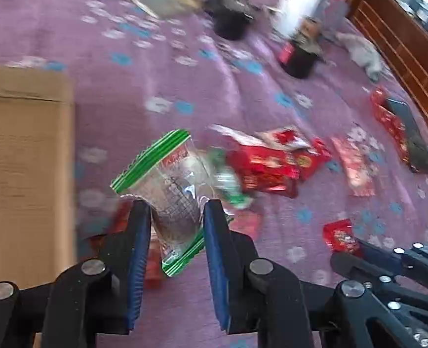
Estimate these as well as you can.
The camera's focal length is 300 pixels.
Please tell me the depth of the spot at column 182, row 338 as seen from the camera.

Approximately 21.4 centimeters.

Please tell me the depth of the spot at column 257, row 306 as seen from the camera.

Approximately 7.5 centimeters.

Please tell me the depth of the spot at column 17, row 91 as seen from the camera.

Approximately 25.3 centimeters.

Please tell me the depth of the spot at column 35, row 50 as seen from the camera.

Approximately 30.4 centimeters.

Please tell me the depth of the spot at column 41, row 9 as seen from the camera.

Approximately 34.9 centimeters.

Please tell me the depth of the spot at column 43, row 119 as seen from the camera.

Approximately 26.4 centimeters.

